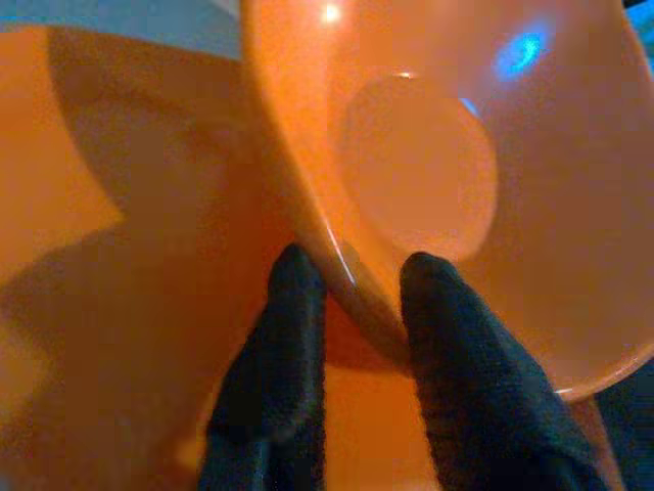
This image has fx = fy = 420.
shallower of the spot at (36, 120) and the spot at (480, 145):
spot at (36, 120)
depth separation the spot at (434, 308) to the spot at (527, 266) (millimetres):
92
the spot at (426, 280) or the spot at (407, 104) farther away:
spot at (407, 104)
